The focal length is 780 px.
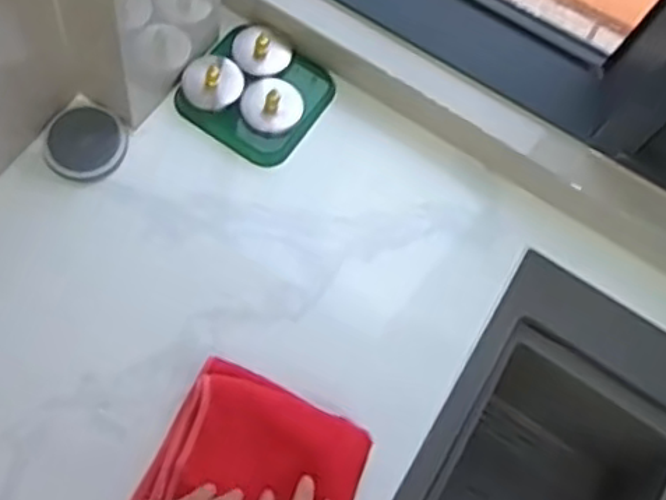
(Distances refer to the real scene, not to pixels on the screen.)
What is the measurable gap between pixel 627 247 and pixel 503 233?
5.03 inches

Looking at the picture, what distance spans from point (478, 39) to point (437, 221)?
205 millimetres

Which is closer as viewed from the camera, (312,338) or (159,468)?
(159,468)

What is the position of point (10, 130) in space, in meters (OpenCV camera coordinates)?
(-0.337, -0.124, 0.770)

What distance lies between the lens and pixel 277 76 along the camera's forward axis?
34.11 inches

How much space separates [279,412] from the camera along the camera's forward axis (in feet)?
2.326

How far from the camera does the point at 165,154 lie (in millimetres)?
827

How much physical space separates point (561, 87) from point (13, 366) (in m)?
0.634

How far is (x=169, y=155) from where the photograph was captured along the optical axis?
0.828 metres

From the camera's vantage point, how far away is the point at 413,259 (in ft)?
2.741

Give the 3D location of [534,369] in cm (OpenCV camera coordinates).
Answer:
(19.7, 11.4, 83.7)

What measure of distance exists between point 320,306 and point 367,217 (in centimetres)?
11.3

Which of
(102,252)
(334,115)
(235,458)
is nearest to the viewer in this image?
(235,458)

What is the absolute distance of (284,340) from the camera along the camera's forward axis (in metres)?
0.787

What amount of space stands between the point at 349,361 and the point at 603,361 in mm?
267

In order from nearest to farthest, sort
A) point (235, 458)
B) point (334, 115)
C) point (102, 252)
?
1. point (235, 458)
2. point (102, 252)
3. point (334, 115)

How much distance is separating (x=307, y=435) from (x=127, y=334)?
199 millimetres

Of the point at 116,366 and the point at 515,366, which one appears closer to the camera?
the point at 116,366

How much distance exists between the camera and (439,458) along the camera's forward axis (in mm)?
785

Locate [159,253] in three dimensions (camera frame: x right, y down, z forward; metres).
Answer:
(-0.179, 0.002, 0.792)

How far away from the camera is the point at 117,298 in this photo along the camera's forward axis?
768 millimetres

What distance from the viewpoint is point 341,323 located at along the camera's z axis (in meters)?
0.802
